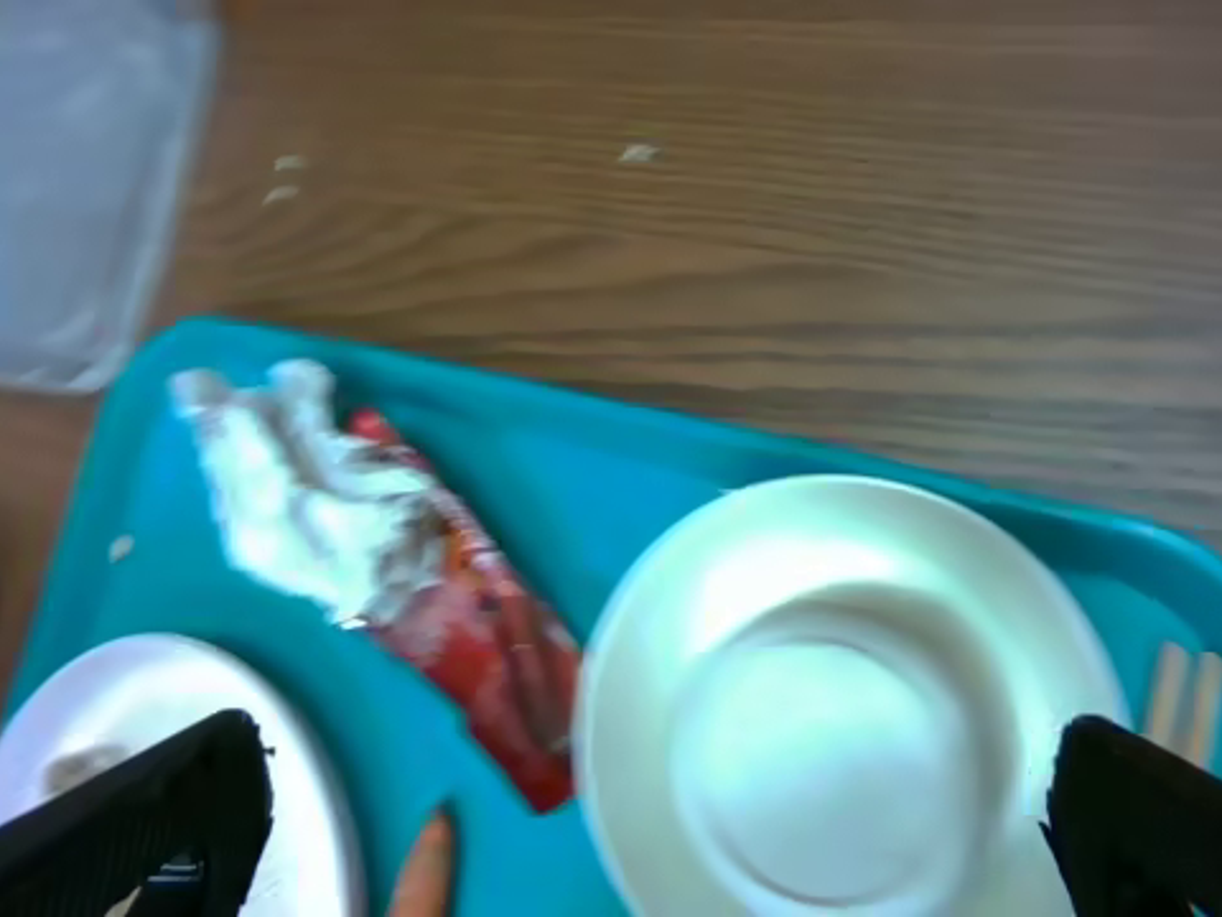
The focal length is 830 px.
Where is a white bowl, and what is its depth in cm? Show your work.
Pixel: (968, 635)
Edges: (584, 695), (1118, 695)
Apparent size = 1118 - 584 = 534 px
Physical size: about 11.6 cm
Depth = focal length * physical size / apparent size = 830 * 11.6 / 534 = 18.0 cm
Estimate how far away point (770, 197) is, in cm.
26.6
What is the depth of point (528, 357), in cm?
28.7
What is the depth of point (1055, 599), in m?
0.170
